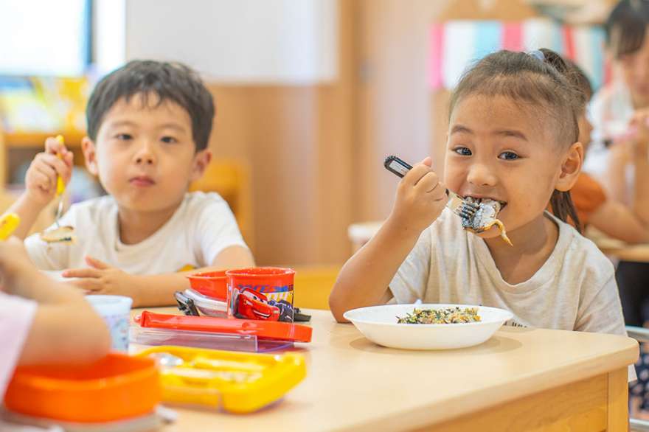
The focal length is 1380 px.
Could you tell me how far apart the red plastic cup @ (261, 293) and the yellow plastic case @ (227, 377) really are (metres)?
0.32m.
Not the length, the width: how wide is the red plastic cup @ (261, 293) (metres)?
0.07m.
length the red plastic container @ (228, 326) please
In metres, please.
0.18m.
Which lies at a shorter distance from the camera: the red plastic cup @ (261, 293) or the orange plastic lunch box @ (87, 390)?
The orange plastic lunch box.
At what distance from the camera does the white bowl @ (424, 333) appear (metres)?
1.40m.
